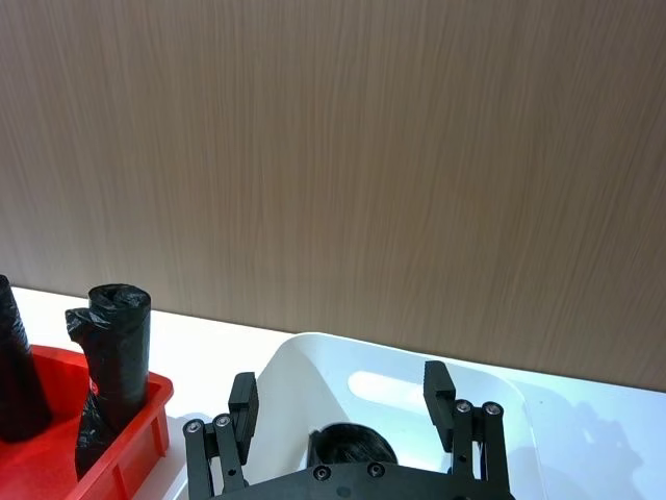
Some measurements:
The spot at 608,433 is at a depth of 42 cm.
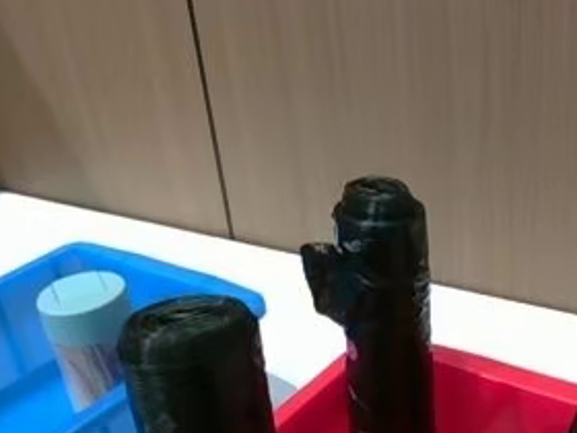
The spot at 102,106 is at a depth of 74 cm.
